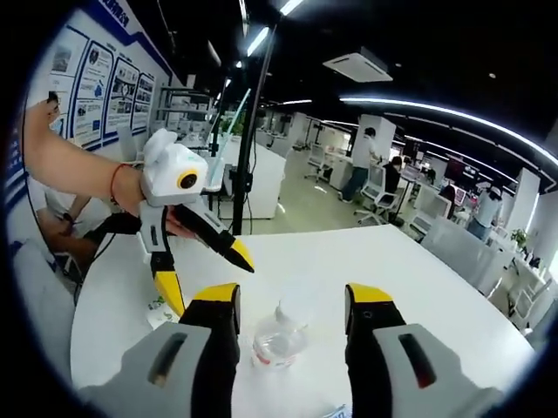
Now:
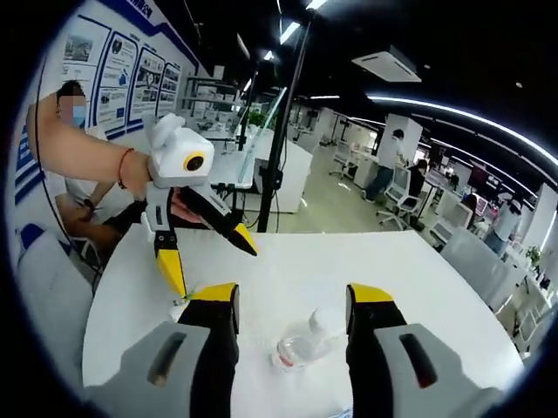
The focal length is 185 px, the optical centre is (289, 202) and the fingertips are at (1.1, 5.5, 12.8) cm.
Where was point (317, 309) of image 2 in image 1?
[283, 299]
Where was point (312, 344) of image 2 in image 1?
[285, 337]
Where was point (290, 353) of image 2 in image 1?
[266, 351]
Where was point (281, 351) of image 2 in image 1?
[256, 349]
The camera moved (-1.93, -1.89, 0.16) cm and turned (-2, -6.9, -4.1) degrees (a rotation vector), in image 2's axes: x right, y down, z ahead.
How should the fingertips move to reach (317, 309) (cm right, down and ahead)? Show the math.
In image 1: (283, 299)
Lens distortion: too large to triangulate
Estimated depth ≈ 15.0 cm
Right of the camera ≈ 2.7 cm
Down from the camera ≈ 10.0 cm
Offset = (right, down, depth) - fingertips = (2.7, 10.0, 15.0) - (1.1, 5.5, 12.8) = (1.6, 4.5, 2.2) cm
Would the fingertips close on that exact spot? no
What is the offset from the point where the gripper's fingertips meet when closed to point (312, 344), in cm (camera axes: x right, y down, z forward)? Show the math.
In image 1: (285, 337)
Lens distortion: too large to triangulate
Estimated depth ≈ 14.3 cm
Right of the camera ≈ 2.3 cm
Down from the camera ≈ 14.2 cm
Offset = (right, down, depth) - fingertips = (2.3, 14.2, 14.3) - (1.1, 5.5, 12.8) = (1.2, 8.7, 1.5) cm
Would the fingertips close on that exact spot? no
